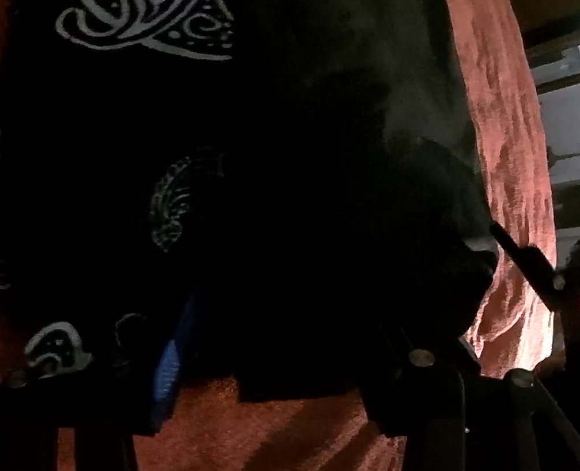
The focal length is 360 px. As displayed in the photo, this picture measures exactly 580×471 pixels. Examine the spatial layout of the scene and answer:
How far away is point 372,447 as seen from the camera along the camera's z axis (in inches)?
7.01

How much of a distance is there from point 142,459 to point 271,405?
0.060 meters

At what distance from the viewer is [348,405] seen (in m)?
0.167

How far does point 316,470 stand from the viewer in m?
0.153

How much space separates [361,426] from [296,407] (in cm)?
5.2

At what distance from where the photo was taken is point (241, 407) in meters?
0.133

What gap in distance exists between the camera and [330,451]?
15.9cm

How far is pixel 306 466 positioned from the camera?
150 mm

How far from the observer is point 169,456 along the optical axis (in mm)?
115

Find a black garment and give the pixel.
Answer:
(272, 94)

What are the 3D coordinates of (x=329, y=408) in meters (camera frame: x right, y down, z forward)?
(0.020, 0.086, 0.159)

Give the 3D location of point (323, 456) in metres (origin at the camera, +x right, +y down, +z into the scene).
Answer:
(0.019, 0.114, 0.157)

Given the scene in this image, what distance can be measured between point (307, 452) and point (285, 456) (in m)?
0.013

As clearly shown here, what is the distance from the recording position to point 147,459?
110 mm
